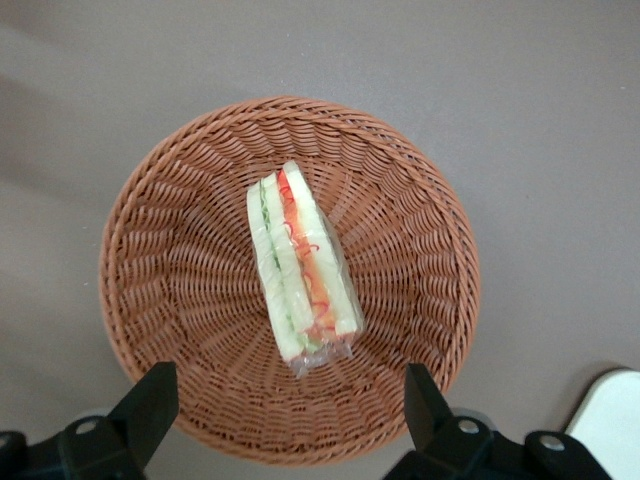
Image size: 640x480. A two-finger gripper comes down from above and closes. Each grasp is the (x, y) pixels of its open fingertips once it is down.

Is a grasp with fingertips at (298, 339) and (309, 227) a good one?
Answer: No

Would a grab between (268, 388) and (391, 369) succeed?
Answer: No

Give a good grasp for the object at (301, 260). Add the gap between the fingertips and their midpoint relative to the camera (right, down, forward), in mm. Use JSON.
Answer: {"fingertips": [[252, 308], [356, 260]], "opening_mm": 74, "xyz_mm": [-12, 25, 245]}

